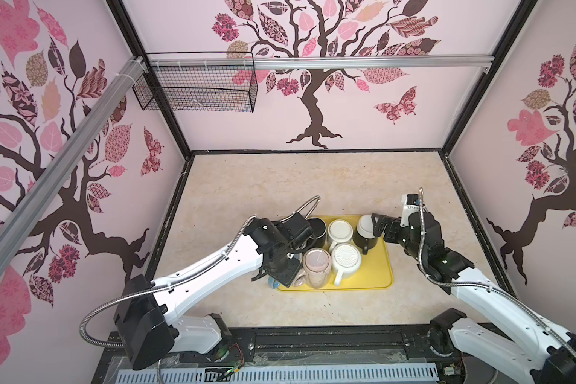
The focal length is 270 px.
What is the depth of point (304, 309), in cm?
81.9
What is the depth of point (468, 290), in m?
0.54
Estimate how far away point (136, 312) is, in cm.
43.8
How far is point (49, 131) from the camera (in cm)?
60.2
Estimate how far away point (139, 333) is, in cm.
39.2
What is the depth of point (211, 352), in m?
0.64
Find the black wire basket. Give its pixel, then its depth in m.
(169, 80), 0.966 m
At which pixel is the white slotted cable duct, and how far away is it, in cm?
(400, 370), 71.9 cm
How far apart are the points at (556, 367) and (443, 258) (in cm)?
23.9
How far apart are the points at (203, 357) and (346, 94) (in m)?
0.96
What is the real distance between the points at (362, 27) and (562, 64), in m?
0.55
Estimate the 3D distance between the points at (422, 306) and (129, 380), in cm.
82.7
